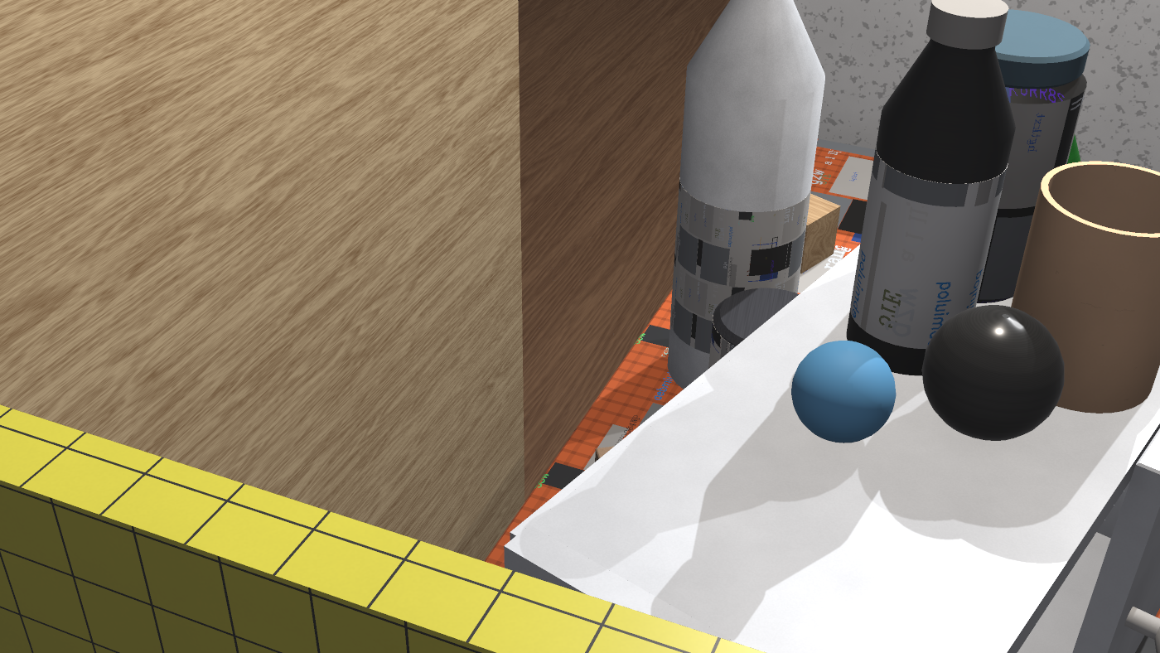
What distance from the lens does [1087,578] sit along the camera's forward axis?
2.458 ft

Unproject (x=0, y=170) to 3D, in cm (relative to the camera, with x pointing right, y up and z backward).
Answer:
(-33.5, 9.0, -73.7)

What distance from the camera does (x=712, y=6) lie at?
401.9 centimetres

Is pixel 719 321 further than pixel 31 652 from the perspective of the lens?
Yes

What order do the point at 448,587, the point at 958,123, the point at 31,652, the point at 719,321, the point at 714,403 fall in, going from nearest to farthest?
1. the point at 448,587
2. the point at 31,652
3. the point at 958,123
4. the point at 714,403
5. the point at 719,321

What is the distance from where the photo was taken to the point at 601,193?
2.978 m

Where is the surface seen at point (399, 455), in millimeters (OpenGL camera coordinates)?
(-187, -134, -1326)

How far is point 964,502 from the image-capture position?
51.0 centimetres

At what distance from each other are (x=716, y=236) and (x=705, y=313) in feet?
0.203

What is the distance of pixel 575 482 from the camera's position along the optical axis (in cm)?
51.6

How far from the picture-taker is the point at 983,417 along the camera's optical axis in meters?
0.514

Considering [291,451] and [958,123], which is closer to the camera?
[958,123]

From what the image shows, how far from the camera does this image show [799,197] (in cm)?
83.0

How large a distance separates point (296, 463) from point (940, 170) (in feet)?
2.465

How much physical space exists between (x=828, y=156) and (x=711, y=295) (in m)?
0.428

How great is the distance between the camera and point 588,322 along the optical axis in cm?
253.0

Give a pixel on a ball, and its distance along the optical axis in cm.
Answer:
(993, 373), 50.7 cm

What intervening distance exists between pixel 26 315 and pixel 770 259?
0.471 m
